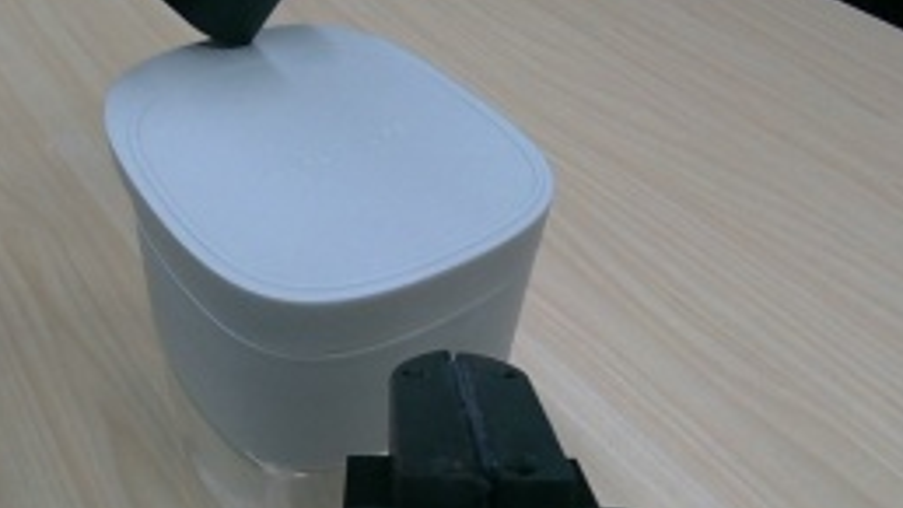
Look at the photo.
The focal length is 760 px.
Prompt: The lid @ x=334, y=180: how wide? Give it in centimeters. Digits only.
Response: 7.6

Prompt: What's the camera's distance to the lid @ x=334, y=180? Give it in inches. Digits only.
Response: 5.5

